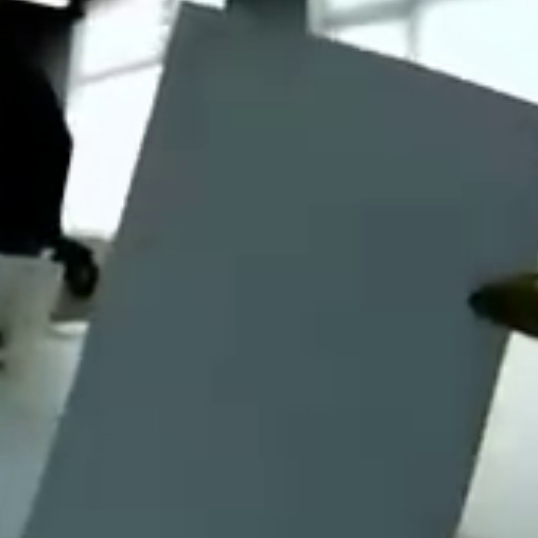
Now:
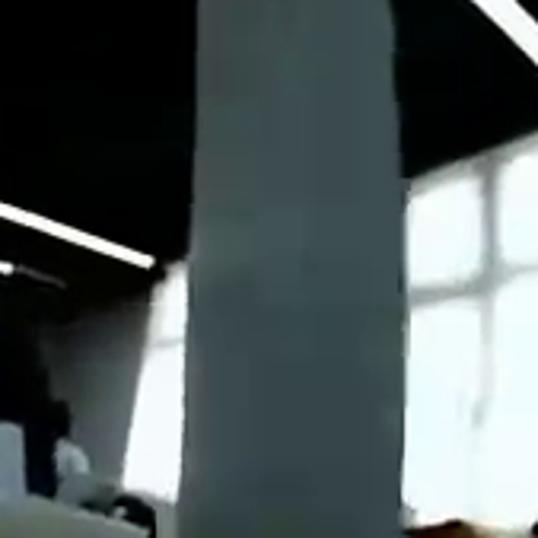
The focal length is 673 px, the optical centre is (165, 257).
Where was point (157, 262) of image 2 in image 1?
[73, 1]
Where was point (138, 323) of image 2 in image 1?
[60, 61]
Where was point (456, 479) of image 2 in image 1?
hidden
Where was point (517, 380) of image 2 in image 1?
hidden
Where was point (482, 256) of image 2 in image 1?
out of view
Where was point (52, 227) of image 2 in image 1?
out of view
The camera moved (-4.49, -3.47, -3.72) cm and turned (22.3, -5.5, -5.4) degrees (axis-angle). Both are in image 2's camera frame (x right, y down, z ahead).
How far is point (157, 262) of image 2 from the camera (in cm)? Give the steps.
Same point in image 1: (73, 1)
Lens distortion: too large to triangulate
Depth by eye ≈ 534.6 cm
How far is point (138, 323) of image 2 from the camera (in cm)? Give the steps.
Same point in image 1: (60, 61)
Lens distortion: too large to triangulate
Depth by eye ≈ 549.1 cm
